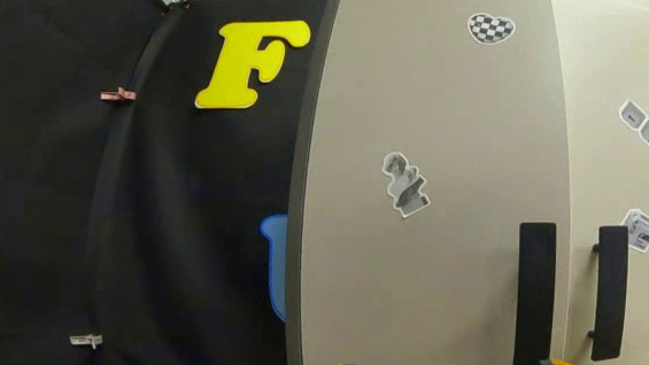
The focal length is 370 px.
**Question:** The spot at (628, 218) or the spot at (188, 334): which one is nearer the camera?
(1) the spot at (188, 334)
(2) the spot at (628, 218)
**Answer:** (2) the spot at (628, 218)

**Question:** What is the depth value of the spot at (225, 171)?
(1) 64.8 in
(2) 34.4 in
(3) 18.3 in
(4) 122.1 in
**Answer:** (2) 34.4 in

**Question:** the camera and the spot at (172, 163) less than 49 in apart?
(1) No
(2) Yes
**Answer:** (2) Yes

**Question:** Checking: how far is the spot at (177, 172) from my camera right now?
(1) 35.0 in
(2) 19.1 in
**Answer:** (1) 35.0 in

